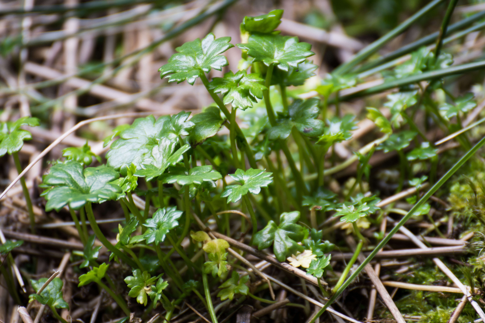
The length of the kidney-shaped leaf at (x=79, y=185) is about 0.9 inches.
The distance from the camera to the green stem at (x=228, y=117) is 5.9 inches.
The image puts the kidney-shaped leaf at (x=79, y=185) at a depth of 5.3 inches.
